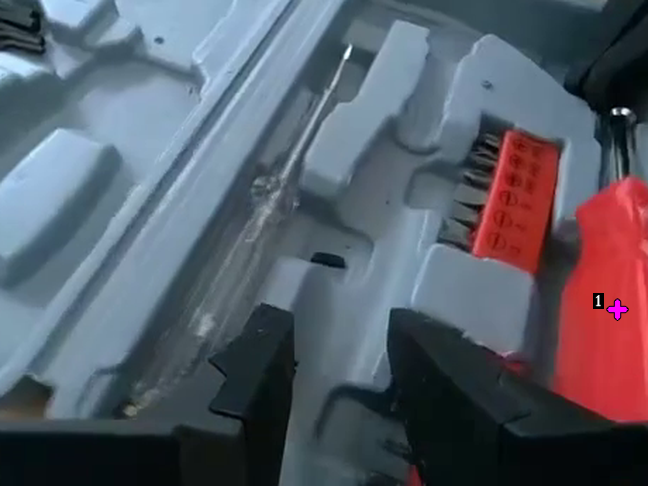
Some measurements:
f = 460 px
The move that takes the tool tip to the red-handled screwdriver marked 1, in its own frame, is 6.1 cm to the right, 0.8 cm up and 0.6 cm back.
